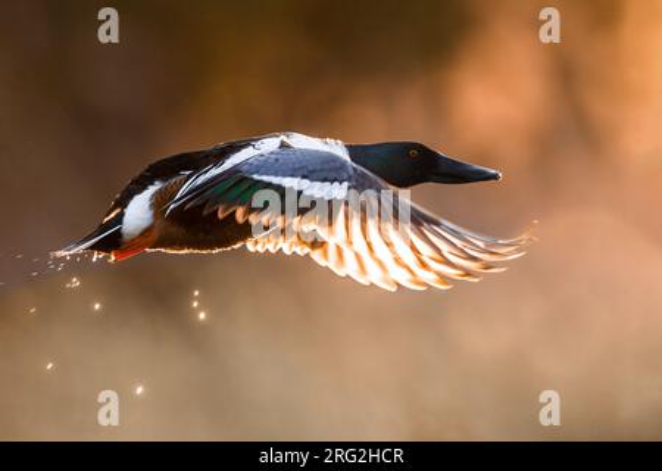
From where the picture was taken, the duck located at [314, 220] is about 134cm away.
